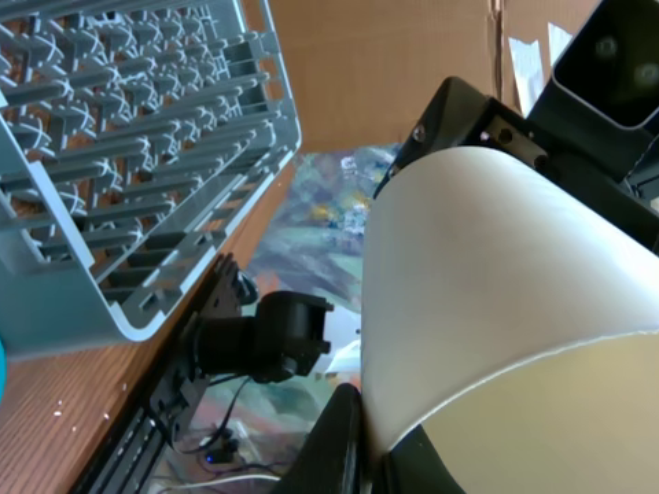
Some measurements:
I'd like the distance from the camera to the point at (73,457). Roughly 374 millimeters from the viewpoint.
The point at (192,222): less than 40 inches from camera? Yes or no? Yes
